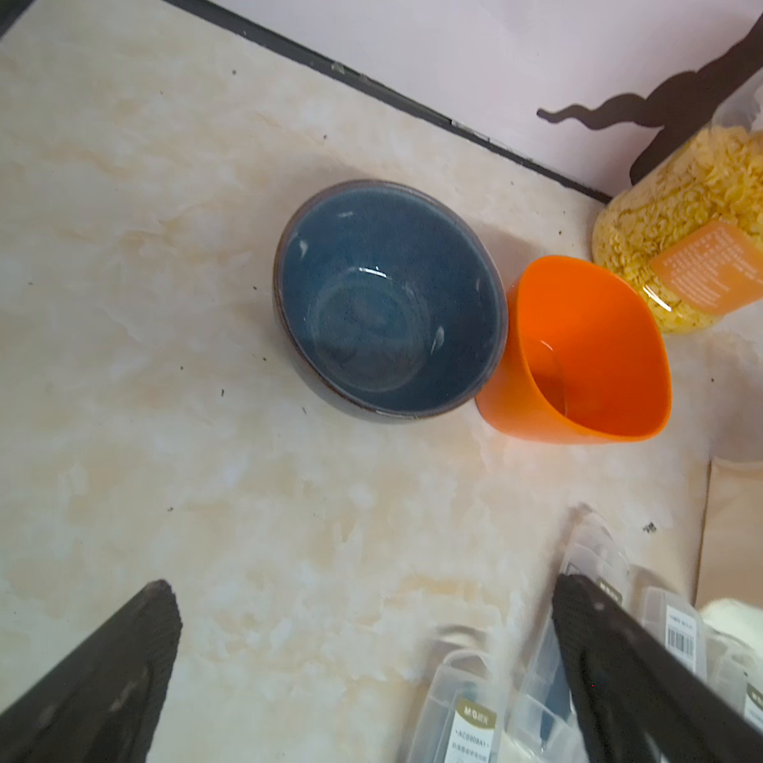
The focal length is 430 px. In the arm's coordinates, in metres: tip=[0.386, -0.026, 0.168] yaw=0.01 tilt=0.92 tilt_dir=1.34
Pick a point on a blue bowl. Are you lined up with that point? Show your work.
Blue bowl: pixel (392, 313)
Where the gripper would land if lowered straight down: (277, 585)
Error right in the image: about 0.065 m
Error up in the image: about 0.159 m
Image right, in the arm's axes = (cos(yaw), sin(yaw)) = (cos(0.01), sin(0.01)) = (1.000, 0.010)
Image up, in the arm's axes = (-sin(yaw), cos(yaw)) = (-0.010, 1.000)
Move = error right * image right + error up * image up = 0.065 * (1.000, 0.010) + 0.159 * (-0.010, 1.000) = (0.063, 0.160) m
Target = tip + move = (0.386, -0.026) + (0.063, 0.160) = (0.449, 0.134) m
Distance to move = sqrt(0.063^2 + 0.160^2) = 0.172 m
Lined up (within 0.02 m)? 0.172 >= 0.02, so no
